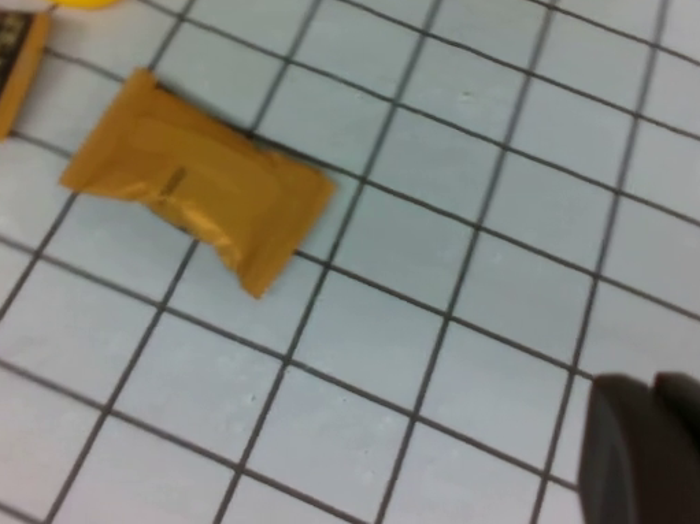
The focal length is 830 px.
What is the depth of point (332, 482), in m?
0.278
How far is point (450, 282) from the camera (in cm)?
31.4
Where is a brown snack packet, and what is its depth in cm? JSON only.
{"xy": [156, 153], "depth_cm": 30.0}
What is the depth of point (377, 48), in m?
0.357
